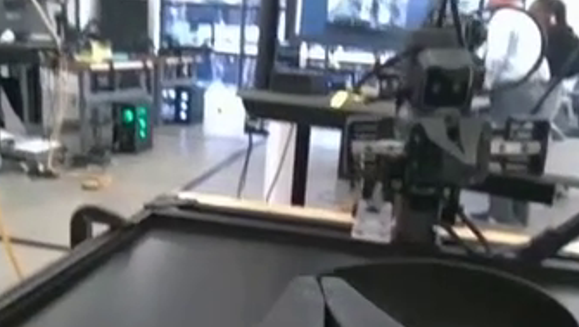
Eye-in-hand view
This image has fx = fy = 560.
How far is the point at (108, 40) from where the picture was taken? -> approx. 507 centimetres
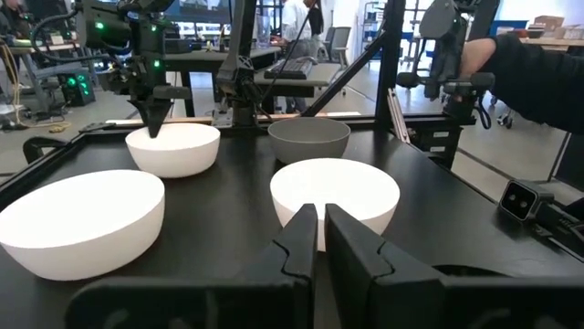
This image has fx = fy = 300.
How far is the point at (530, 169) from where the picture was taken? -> approx. 242 centimetres
